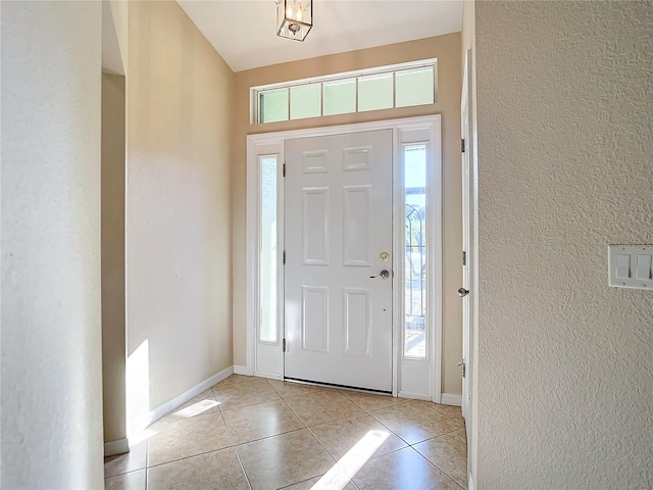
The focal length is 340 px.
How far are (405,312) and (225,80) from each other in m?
2.35

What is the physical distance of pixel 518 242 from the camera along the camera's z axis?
47.9 inches

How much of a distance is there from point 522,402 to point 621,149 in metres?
0.90

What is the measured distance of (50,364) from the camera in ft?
2.37

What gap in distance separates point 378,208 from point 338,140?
61 centimetres

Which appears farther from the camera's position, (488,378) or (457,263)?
(457,263)

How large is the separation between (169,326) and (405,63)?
2449 mm

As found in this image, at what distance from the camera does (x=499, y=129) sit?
4.07 ft

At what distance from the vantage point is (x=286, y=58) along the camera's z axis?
273 cm

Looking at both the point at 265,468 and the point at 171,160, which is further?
the point at 171,160

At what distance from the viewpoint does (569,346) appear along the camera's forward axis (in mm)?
1157

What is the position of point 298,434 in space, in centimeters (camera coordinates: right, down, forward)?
(-16, 111, 202)

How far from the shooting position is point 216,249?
2.77 m

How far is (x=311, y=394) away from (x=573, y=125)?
226 centimetres

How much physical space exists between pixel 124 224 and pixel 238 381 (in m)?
1.57

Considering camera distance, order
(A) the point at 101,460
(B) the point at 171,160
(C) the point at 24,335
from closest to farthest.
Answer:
(C) the point at 24,335, (A) the point at 101,460, (B) the point at 171,160

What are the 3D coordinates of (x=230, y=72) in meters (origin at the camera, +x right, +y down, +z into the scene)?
(-0.81, -1.44, 2.89)

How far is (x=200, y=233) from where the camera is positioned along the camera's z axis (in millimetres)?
2566

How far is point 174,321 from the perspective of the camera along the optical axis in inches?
91.7

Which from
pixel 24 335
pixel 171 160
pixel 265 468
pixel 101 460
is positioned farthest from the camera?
pixel 171 160

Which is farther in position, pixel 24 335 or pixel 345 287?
pixel 345 287

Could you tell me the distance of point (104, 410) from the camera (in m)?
1.83

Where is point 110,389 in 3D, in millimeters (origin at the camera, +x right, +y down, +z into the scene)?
(-1150, 769, 1837)
